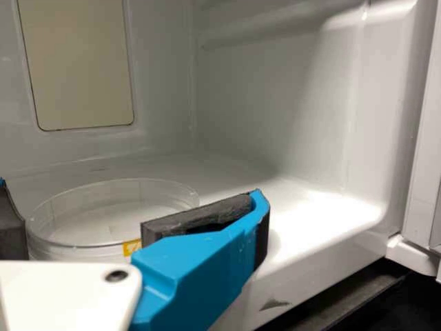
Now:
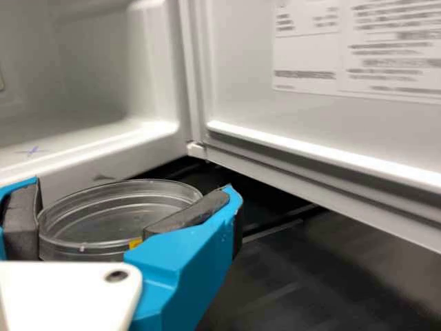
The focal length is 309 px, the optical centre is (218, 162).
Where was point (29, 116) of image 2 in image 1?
[155, 155]
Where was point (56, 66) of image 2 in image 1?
[193, 100]
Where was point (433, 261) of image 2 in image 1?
out of view
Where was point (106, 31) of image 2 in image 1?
[274, 59]
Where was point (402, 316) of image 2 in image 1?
out of view
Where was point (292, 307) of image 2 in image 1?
out of view
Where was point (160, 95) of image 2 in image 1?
[358, 157]
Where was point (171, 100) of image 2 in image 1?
[381, 169]
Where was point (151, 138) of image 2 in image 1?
[345, 230]
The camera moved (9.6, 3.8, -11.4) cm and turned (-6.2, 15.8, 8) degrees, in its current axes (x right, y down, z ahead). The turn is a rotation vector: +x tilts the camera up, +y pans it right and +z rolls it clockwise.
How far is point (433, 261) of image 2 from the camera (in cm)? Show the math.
In image 1: out of view, so can't triangulate
Estimated depth ≈ 22.1 cm
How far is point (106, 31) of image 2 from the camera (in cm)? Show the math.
In image 1: (274, 59)
Lens distortion: small
With the camera's turn undone = (274, 59) rotated by (6.2, -15.8, -8) degrees = (171, 20)
Shift in x = 171 − 106 = 65 px
Pixels from centre = 171 − 218 = -47 px
Depth = (focal length × move right − pixels from centre × move ahead) ÷ shift = (309 × 9.6 − (-47) × (-11.4)) ÷ 65 = (2966.4 − 535.8) ÷ 65 = 2430.6 ÷ 65 = 37.4 cm
